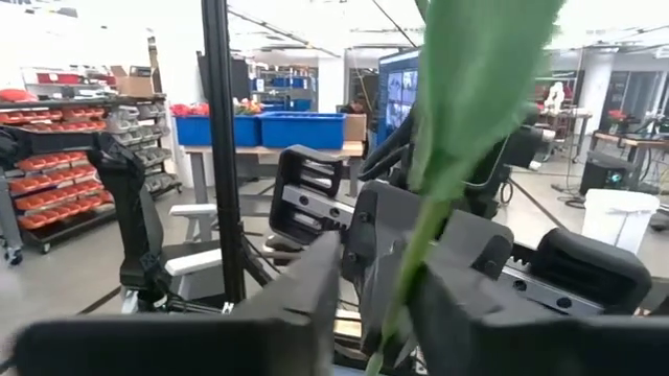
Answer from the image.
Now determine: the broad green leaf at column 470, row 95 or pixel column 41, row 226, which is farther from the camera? Pixel column 41, row 226
